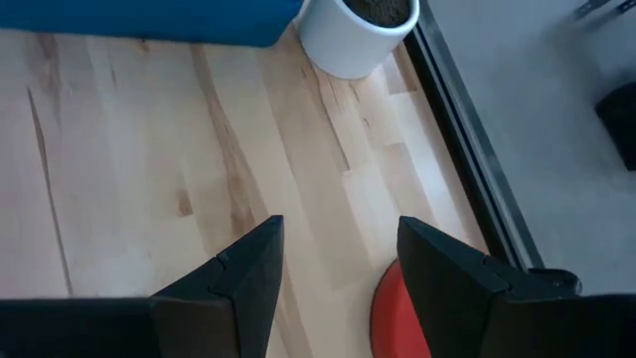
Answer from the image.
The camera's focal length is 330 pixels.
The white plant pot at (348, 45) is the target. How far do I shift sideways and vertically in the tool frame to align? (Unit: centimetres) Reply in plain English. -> The gripper should go 1.8 centimetres to the right and 6.6 centimetres up.
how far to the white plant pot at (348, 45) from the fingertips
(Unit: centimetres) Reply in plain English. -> I estimate 22.9 centimetres.
